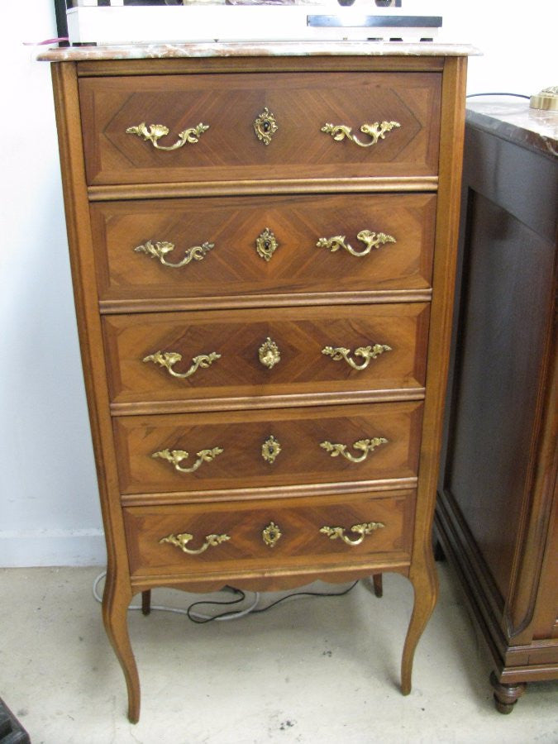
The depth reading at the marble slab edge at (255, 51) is 1.61 meters.
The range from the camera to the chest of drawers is 1.76 meters.
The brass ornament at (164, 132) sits 1.65 meters from the camera.
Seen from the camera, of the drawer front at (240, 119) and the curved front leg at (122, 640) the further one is the curved front leg.
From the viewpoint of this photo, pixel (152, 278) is 1.73 meters away.
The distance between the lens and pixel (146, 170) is 1.67 meters.
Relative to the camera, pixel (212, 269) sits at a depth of 1.73 meters.
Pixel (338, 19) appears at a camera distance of 1.70 meters.
